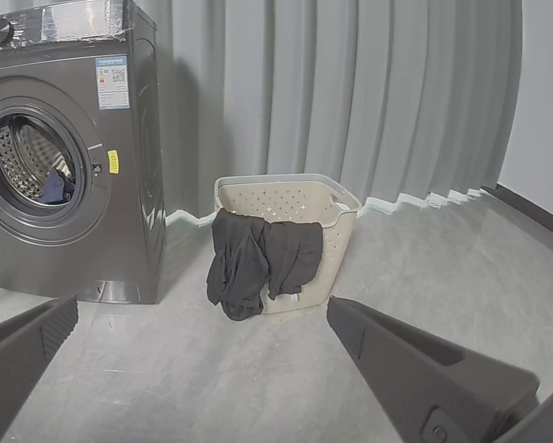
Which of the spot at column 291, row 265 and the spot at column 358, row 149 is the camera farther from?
The spot at column 358, row 149.
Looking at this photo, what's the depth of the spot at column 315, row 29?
0.998 m.
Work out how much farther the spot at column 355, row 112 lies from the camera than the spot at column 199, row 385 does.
0.635 m.
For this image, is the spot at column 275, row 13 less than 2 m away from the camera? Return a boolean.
True
